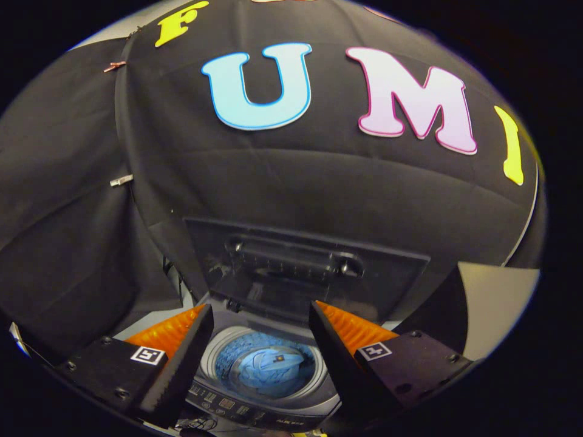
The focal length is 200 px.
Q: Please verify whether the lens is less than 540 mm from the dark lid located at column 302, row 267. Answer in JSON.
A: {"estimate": true}
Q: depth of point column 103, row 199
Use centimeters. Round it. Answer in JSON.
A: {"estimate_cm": 56}
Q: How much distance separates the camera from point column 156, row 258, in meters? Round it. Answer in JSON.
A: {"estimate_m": 0.86}
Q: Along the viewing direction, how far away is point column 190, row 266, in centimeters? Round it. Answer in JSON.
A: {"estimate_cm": 94}
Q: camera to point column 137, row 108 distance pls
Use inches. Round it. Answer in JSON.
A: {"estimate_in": 20}
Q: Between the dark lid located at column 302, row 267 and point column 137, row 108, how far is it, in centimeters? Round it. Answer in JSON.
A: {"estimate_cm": 91}
